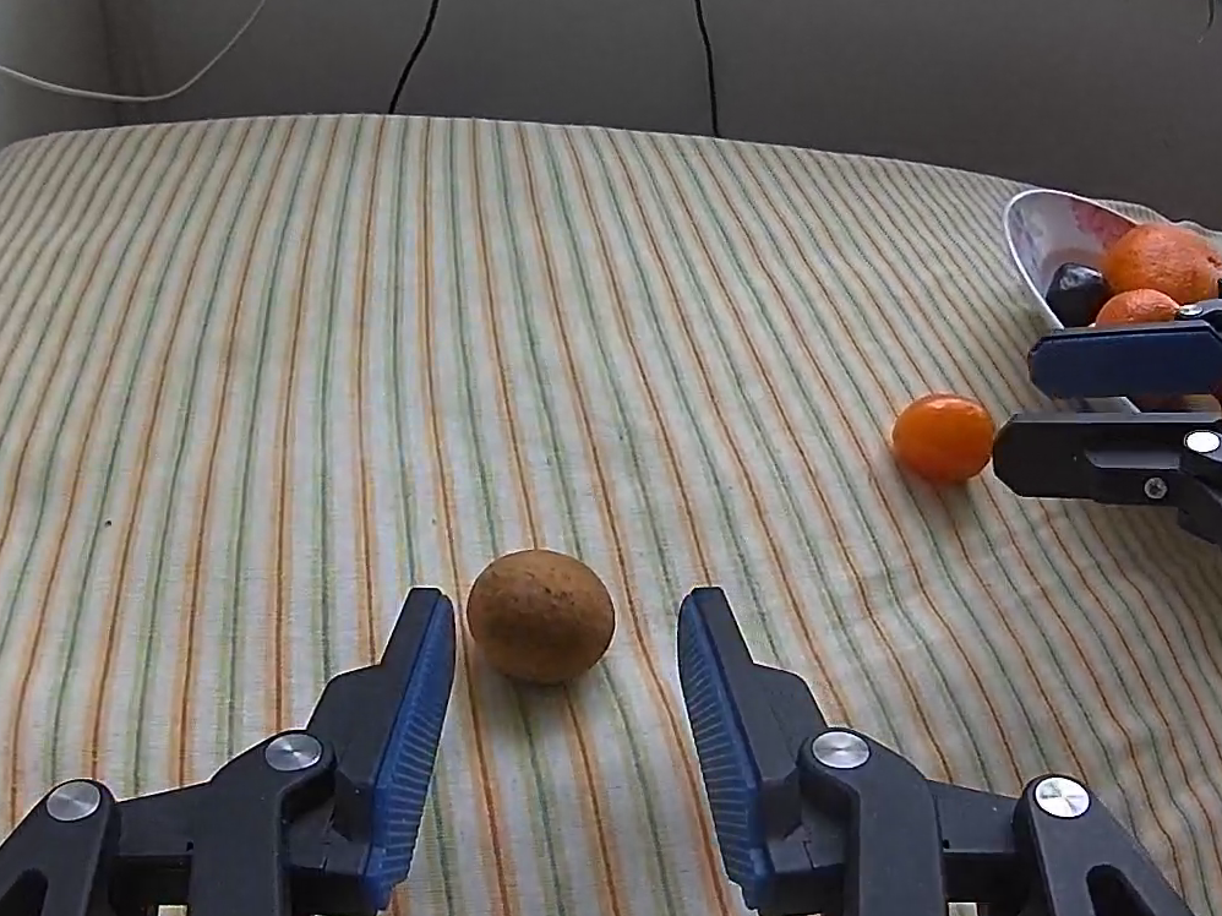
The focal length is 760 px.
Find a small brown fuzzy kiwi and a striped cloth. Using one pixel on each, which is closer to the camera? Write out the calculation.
Small brown fuzzy kiwi: at (536, 610), depth ≈ 13.1 cm
Striped cloth: at (136, 461), depth ≈ 16.2 cm
Comparison: 13.1 < 16.2
Answer: small brown fuzzy kiwi
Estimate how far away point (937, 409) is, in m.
0.185
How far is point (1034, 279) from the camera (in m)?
0.234
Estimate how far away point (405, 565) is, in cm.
15.5
